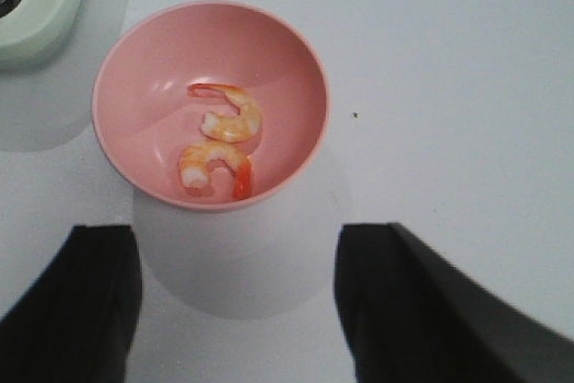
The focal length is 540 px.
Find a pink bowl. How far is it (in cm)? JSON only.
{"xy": [202, 42], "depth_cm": 35.0}
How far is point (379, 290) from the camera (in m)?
0.09
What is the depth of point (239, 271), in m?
0.32
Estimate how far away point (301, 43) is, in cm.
32.5
